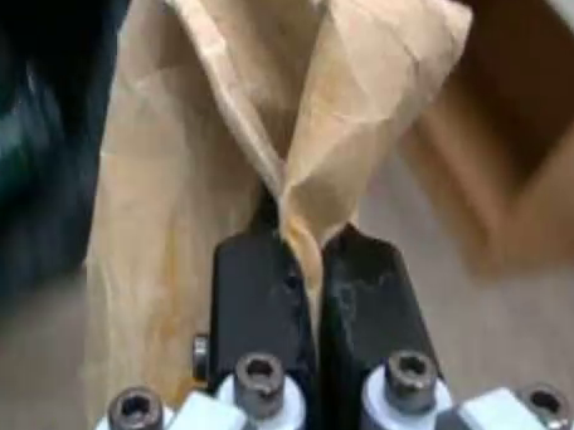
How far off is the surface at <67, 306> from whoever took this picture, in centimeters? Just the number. 55.5
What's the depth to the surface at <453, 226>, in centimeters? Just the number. 94.8
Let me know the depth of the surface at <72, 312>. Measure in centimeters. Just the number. 55.4
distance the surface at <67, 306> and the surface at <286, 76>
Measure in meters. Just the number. 0.482
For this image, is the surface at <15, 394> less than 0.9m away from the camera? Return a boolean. True
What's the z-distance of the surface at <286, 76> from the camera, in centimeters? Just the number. 12.6
